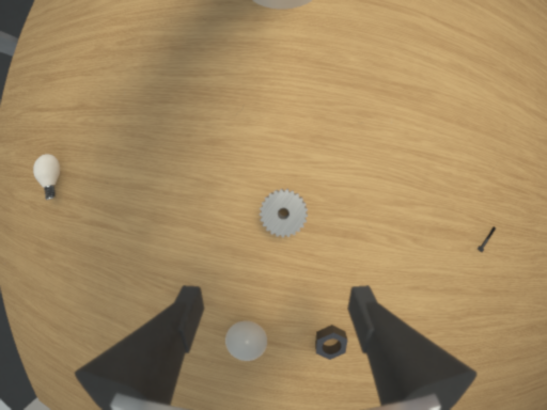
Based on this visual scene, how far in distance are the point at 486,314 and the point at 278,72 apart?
38.4 cm

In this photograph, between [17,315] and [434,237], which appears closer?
[434,237]

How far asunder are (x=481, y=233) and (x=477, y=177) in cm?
6.4

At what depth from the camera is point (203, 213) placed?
0.844 feet

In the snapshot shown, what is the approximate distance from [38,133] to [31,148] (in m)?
0.028

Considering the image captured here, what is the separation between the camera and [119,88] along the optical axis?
0.825 feet

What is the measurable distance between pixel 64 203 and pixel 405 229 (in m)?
0.409

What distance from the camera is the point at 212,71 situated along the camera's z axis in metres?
0.242

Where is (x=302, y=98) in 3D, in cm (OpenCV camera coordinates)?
(2.8, -10.2, 23.8)

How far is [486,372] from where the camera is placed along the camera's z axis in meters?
0.251

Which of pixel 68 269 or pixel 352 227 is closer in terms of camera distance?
pixel 352 227

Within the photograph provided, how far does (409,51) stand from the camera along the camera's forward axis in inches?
8.78

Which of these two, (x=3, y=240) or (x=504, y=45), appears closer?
(x=504, y=45)

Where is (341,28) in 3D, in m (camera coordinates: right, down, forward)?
(0.071, -0.184, 0.227)

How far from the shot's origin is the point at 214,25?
0.236 metres

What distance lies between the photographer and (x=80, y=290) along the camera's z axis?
0.284 meters

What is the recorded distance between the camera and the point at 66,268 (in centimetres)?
28.3

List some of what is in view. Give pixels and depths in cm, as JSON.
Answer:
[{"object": "bolt", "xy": [486, 240], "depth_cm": 23.0}, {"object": "gear", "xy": [283, 202], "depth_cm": 22.8}, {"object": "bulb", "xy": [47, 174], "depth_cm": 23.9}, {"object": "nut", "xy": [330, 349], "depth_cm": 25.4}, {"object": "ball", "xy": [246, 341], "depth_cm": 22.7}]
